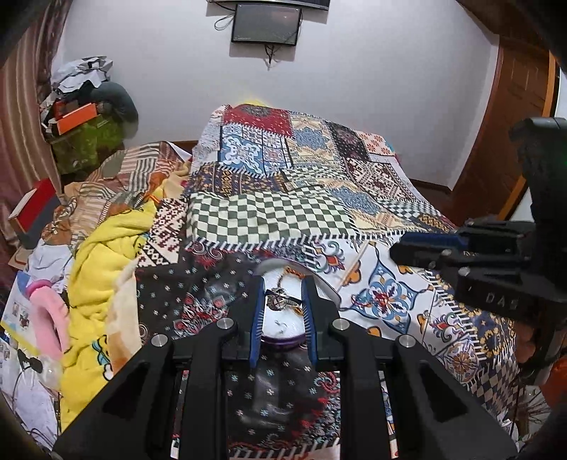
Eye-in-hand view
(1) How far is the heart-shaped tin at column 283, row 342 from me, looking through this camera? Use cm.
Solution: approx. 18.4 cm
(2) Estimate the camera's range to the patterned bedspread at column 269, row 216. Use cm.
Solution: approx. 33.4 cm
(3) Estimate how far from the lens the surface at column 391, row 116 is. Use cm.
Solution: approx. 140.8 cm
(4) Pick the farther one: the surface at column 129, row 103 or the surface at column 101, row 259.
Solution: the surface at column 129, row 103
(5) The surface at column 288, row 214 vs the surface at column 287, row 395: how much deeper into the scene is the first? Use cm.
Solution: approx. 17.5 cm
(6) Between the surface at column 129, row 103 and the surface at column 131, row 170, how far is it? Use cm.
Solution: approx. 74.7 cm
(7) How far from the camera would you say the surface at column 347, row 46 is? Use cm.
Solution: approx. 103.1 cm
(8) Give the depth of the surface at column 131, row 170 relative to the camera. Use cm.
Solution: approx. 75.6 cm
